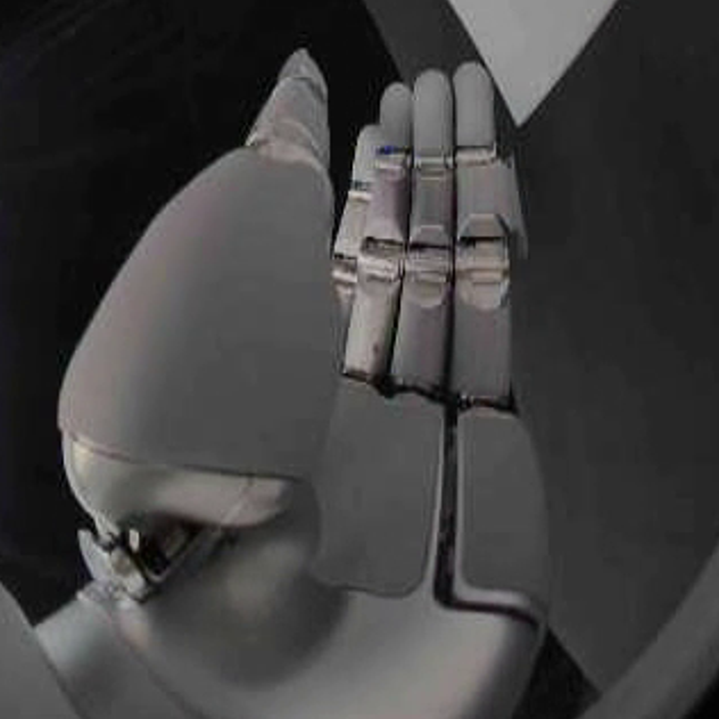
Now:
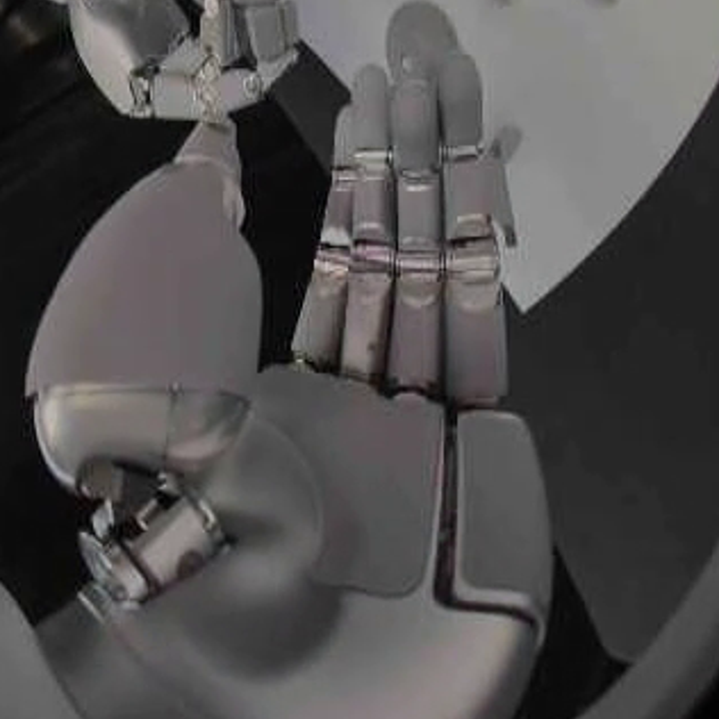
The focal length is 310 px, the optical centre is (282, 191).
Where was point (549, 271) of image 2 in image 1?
[548, 70]
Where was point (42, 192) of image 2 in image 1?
[99, 31]
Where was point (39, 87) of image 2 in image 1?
out of view
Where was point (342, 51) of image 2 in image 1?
out of view
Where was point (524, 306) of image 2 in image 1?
[525, 114]
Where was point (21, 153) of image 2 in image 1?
out of view
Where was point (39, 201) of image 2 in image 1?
[97, 39]
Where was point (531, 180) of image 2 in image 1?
out of view
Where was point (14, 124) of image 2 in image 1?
out of view
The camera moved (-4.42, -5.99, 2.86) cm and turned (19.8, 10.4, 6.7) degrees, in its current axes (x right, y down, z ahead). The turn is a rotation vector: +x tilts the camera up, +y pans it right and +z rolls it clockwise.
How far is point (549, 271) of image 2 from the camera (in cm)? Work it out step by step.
Match in image 1: (548, 70)
Lens distortion: too large to triangulate
Depth ≈ 15.0 cm
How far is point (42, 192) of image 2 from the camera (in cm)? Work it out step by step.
Match in image 1: (99, 31)
Lens distortion: too large to triangulate
Depth ≈ 104.0 cm
